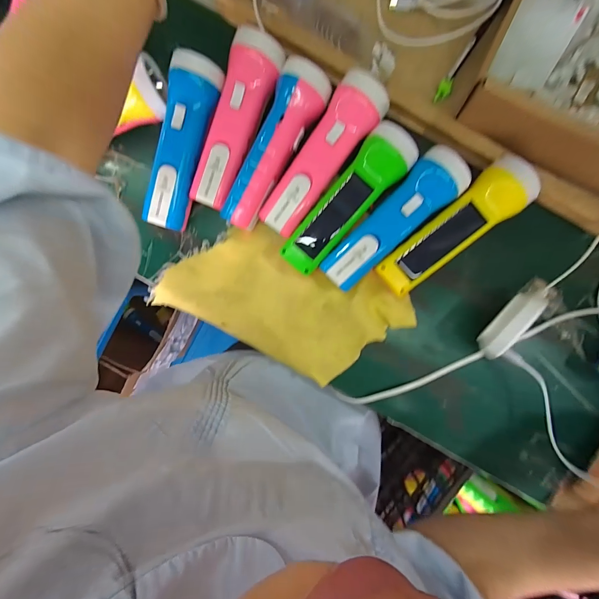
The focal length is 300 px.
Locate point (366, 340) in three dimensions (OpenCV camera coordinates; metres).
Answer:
(0.074, 0.046, 0.329)

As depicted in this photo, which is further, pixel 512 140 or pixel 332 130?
pixel 512 140

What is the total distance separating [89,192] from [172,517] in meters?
0.20

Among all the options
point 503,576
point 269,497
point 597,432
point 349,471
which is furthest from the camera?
point 349,471

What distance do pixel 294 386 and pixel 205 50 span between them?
0.45 m

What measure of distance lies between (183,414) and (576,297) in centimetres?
41.4

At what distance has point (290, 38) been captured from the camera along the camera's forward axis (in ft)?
1.01

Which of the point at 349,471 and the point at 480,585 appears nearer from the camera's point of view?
the point at 480,585

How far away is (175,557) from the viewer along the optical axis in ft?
0.41

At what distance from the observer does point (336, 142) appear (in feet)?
0.95

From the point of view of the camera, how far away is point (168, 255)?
1.152 feet

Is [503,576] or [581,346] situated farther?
[581,346]

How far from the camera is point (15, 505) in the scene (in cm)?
11.0

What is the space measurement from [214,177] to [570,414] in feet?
1.51

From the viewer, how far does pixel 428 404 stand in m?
0.35

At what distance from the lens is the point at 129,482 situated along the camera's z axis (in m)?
0.15

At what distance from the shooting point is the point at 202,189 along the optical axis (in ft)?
1.01

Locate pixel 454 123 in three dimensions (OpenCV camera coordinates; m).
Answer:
(0.155, -0.176, 0.302)

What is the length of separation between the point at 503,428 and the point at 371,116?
36.7 cm

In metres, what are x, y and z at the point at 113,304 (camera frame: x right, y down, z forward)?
(-0.150, 0.004, 0.241)

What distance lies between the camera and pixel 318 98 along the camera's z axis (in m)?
0.29

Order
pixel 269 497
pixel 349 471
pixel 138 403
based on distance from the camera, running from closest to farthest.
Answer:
1. pixel 138 403
2. pixel 269 497
3. pixel 349 471

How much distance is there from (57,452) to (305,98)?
1.057ft
